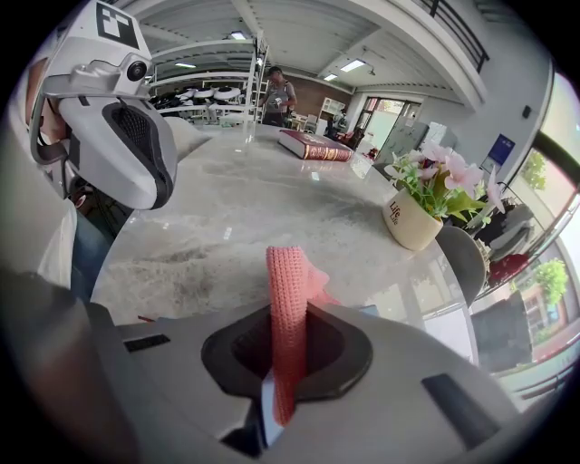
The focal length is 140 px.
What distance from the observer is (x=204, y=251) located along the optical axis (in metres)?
0.136

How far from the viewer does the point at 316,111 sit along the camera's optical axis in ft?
14.663

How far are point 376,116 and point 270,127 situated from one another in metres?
5.143

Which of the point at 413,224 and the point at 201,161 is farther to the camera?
the point at 201,161

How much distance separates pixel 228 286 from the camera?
120 millimetres

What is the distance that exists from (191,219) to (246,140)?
37.3 cm

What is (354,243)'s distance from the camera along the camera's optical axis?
199mm

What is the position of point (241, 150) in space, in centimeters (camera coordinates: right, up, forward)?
(-13.9, 21.9, 33.1)

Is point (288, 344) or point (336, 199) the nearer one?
point (288, 344)

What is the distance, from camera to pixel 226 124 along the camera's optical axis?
2029 millimetres

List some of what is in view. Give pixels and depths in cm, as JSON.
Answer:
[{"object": "cloth", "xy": [288, 291], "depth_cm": 7.6}]

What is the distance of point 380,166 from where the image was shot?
0.638 metres

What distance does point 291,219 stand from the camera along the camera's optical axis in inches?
7.88

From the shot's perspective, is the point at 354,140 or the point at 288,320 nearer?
the point at 288,320

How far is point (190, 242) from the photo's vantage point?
13.8 cm

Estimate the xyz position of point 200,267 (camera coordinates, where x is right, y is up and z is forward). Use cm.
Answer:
(-9.5, -3.8, 12.4)

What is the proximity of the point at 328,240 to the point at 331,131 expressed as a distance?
6.017m

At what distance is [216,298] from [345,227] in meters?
0.206
